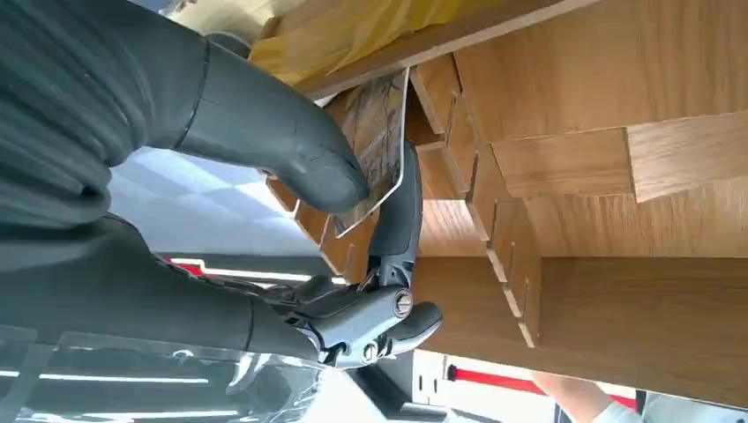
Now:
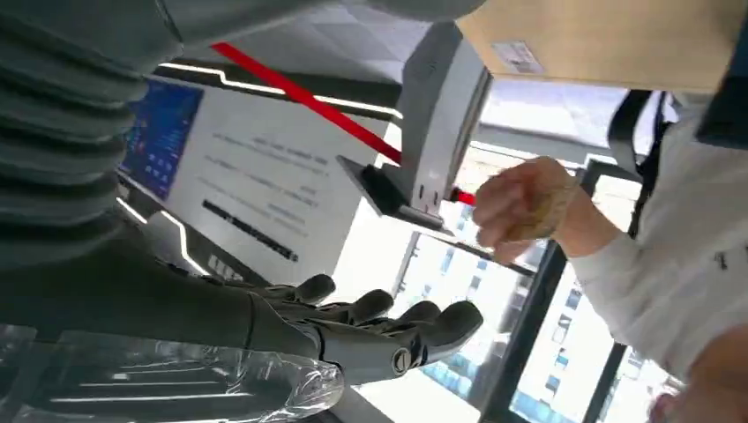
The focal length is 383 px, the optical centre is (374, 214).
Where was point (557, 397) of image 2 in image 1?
out of view
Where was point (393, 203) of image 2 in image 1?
[395, 400]
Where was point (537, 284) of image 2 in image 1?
out of view
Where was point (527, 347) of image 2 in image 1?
out of view
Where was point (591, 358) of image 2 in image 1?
out of view
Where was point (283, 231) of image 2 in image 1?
out of view
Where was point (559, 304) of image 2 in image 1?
out of view
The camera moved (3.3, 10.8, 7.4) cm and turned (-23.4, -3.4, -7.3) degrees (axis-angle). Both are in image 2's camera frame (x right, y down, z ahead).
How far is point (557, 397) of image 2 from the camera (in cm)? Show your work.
In image 1: out of view, so can't triangulate
Depth: about 280.7 cm
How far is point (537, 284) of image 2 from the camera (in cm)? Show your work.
In image 1: out of view, so can't triangulate
Depth: about 299.7 cm
